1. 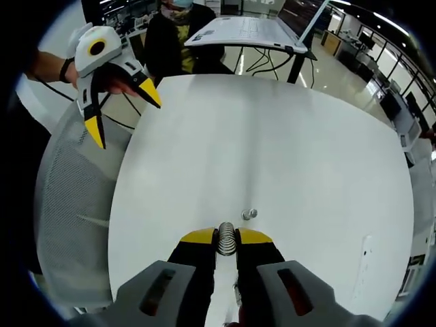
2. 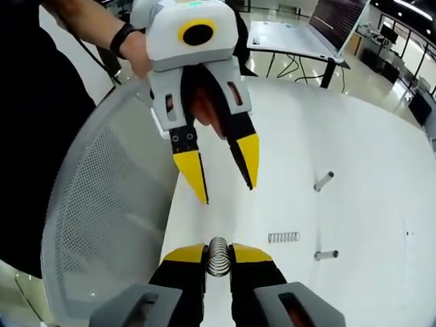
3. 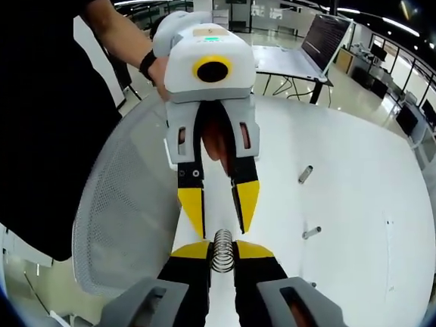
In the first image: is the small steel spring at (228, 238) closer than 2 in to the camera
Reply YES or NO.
NO
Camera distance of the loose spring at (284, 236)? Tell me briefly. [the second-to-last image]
Approximately 9.6 in.
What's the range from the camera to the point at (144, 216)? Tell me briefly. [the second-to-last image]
The depth is 11.8 in.
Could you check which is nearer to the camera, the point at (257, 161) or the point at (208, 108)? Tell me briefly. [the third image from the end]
It looks like the point at (257, 161) is nearer.
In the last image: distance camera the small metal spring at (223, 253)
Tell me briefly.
The camera is 4.1 in from the small metal spring at (223, 253).
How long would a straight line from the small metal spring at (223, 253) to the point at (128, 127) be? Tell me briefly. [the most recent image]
Around 11.2 in.
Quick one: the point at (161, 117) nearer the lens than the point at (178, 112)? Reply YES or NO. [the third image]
NO
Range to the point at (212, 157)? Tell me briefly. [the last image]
It's about 6.7 in away.
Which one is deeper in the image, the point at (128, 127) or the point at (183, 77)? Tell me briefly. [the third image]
It's the point at (128, 127).
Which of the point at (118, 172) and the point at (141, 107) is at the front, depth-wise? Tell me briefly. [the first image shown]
The point at (118, 172), it seems.
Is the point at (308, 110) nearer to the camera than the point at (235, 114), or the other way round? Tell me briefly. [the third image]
The point at (235, 114) is nearer the lens.
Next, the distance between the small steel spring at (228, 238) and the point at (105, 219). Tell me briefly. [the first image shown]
Roughly 12.9 in in a straight line.
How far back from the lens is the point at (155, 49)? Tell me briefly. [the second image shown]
4.0 in or so.
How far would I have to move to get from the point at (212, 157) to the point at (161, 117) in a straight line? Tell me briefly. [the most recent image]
I get 9.6 in.
